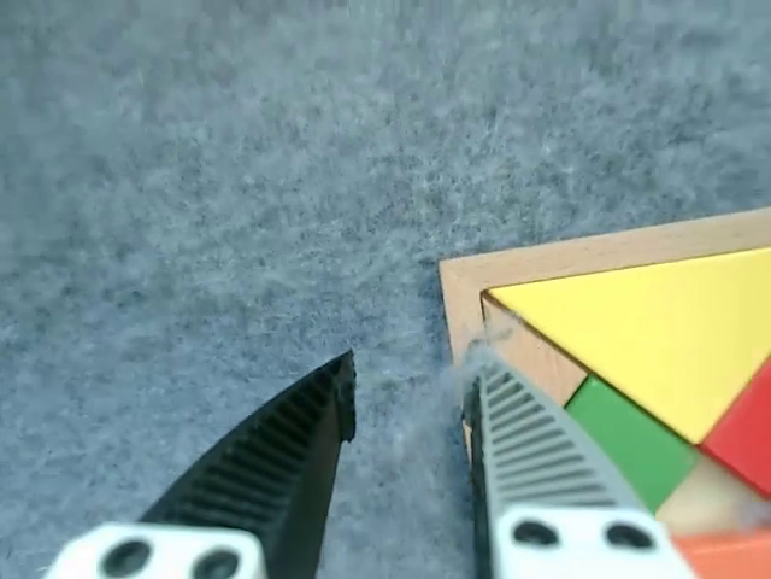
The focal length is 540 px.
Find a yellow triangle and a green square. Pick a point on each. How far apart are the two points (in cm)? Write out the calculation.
Yellow triangle: pixel (676, 332), depth: about 14.2 cm
Green square: pixel (654, 458), depth: about 14.2 cm
Offset across the image: about 3.3 cm
Depth offset = 14.2 - 14.2 = 0.0 cm
Total distance = sqrt(offset across the image^2 + depth offset^2) = sqrt(3.3^2 + 0.0^2) = 3.3 cm
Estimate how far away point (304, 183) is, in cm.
15.8
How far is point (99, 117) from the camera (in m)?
0.162
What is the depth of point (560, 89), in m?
0.151
